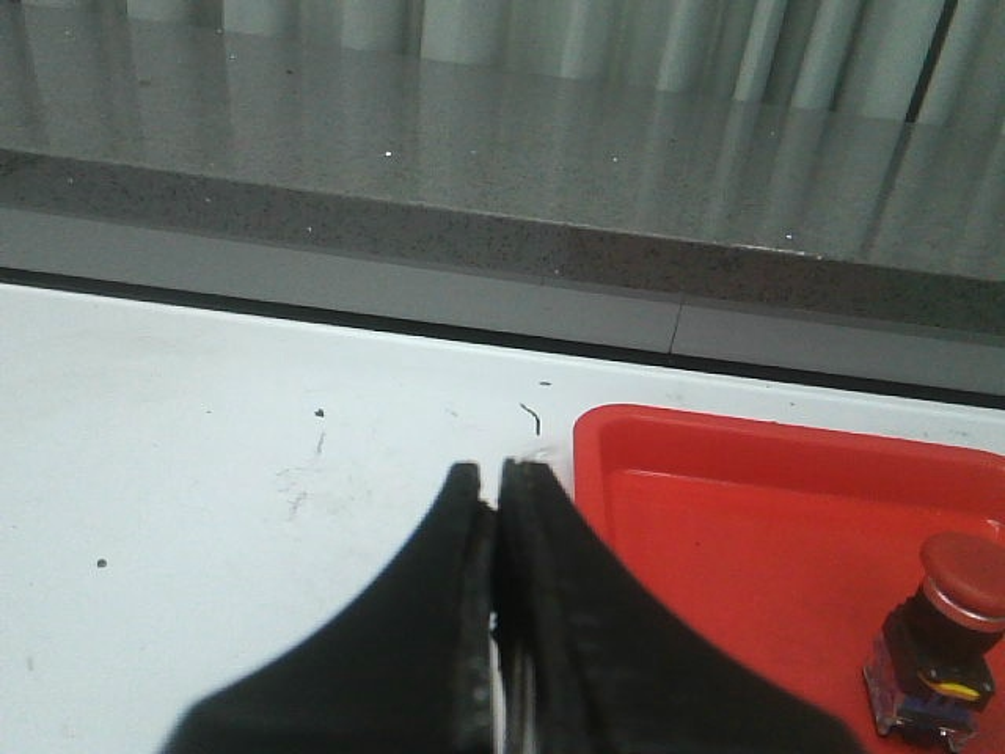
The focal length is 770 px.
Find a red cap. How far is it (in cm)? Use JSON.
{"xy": [964, 564], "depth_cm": 26.8}
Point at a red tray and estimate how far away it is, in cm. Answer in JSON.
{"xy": [776, 534], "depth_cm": 39.4}
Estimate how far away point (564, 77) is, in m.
1.100
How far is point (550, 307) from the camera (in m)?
0.541
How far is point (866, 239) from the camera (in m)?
0.552
